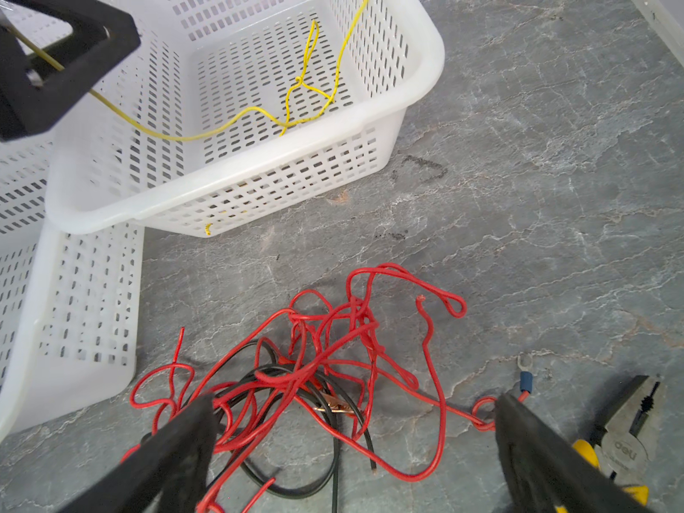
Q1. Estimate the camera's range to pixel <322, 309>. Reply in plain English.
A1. Pixel <322, 309> is at a depth of 238 mm.

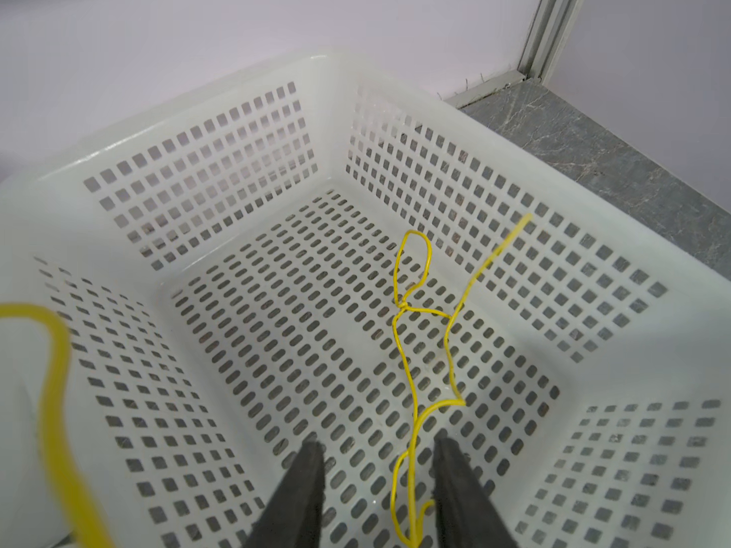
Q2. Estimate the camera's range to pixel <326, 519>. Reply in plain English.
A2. Pixel <326, 519> is at a depth of 201 mm.

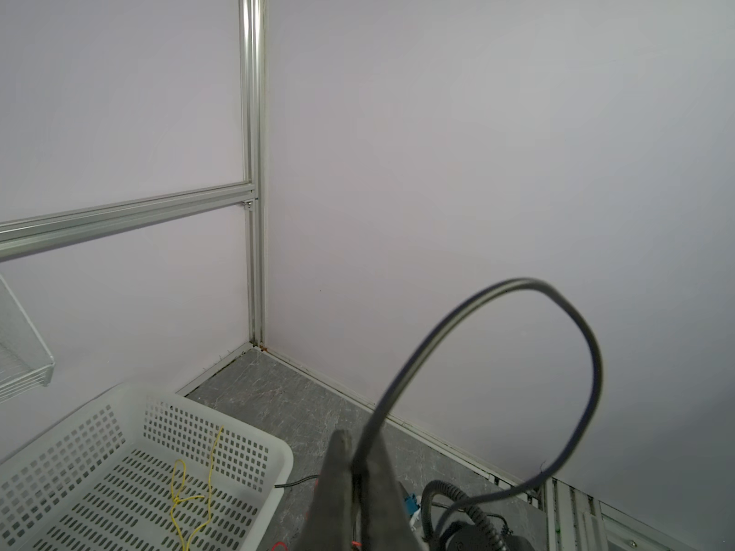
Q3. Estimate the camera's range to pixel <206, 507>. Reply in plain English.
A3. Pixel <206, 507> is at a depth of 475 mm.

